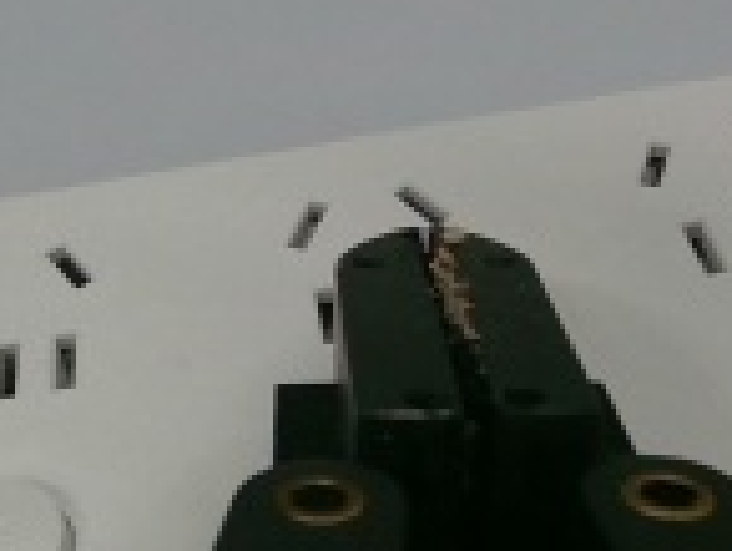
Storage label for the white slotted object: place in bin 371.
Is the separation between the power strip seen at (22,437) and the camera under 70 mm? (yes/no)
No
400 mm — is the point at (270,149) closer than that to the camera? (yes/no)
Yes
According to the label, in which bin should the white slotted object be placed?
The white slotted object should be placed in bin 371.
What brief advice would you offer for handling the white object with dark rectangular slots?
Keep metal out of its slots.
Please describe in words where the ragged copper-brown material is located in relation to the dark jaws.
The copper-brown material is in the gap between the two dark jaws, towards their tips.
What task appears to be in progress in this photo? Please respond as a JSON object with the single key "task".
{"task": "positioning a black gripper over a white slotted surface"}
